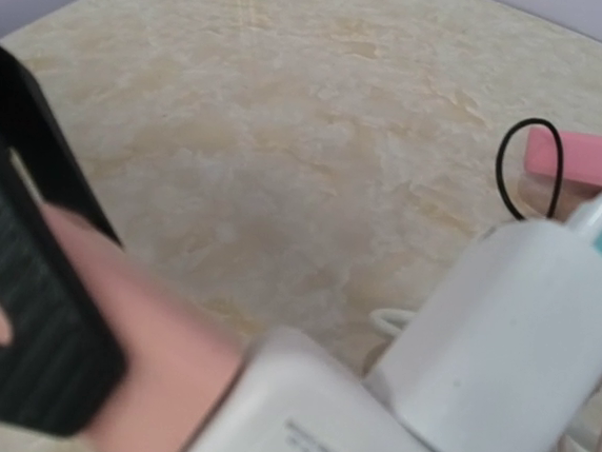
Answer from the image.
- Range to the spot at (176,390)?
- 0.074 meters
- How far is the spot at (195,274) to the spot at (176,390)?
- 0.244 meters
- Is the spot at (54,170) less than 0.3 meters away from where the picture was taken?
- yes
